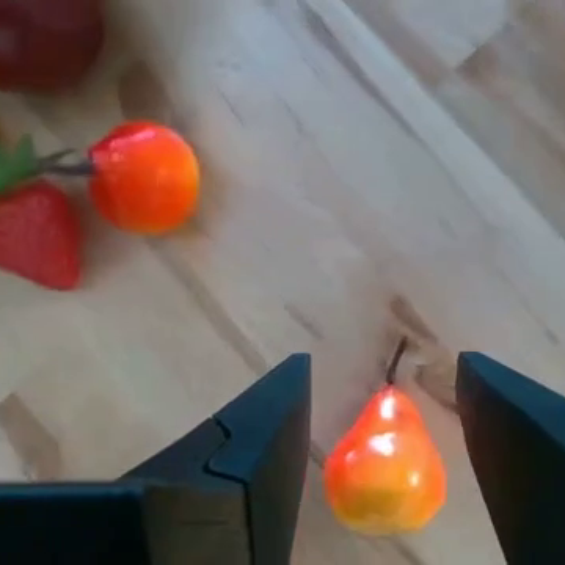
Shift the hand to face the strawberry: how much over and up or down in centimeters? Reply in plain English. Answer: Shift it 10 cm to the left and 2 cm up.
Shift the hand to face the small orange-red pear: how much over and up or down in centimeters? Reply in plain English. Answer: Shift it 0 cm to the left and 3 cm down.
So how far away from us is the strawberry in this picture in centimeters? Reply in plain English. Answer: Looks like 14 cm.
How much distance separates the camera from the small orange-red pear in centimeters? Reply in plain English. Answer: That's 13 cm.
